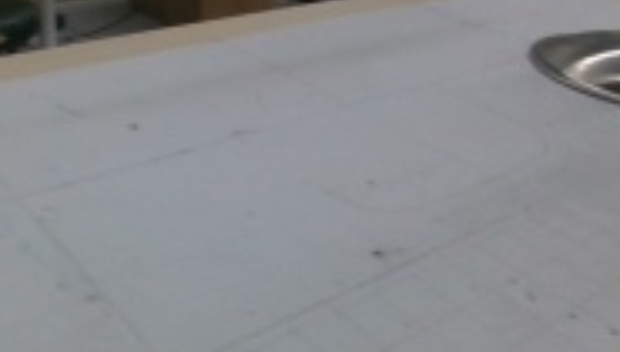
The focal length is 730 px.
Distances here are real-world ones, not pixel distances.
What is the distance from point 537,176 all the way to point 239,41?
0.231 meters

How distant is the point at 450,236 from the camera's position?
0.315m

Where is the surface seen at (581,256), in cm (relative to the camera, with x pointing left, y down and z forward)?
(-11.1, 3.4, 31.2)

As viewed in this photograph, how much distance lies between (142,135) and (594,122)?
0.865 ft

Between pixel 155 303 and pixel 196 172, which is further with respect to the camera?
pixel 196 172

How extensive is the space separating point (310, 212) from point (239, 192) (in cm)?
3.4

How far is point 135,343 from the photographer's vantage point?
9.21 inches

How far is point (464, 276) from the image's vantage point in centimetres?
29.0

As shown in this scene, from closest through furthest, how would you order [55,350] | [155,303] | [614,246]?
[55,350]
[155,303]
[614,246]

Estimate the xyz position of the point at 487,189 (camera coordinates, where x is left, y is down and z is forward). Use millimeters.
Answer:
(-83, 7, 355)

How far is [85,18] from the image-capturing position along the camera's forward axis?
8.243 ft

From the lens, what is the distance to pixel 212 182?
333mm

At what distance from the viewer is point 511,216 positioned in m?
0.336

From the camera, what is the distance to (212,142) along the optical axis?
1.206ft

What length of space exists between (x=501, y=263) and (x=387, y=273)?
0.049 metres

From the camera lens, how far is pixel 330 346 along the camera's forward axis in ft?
0.803

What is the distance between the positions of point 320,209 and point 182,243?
0.066m

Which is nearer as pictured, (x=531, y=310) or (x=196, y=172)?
(x=531, y=310)

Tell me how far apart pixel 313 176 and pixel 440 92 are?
0.486ft

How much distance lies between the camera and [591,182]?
374 mm

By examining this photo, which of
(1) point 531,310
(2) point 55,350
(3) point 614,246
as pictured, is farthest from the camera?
(3) point 614,246

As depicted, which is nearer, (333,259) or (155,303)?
(155,303)

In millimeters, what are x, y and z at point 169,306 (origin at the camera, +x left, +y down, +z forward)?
(50, 46, 252)
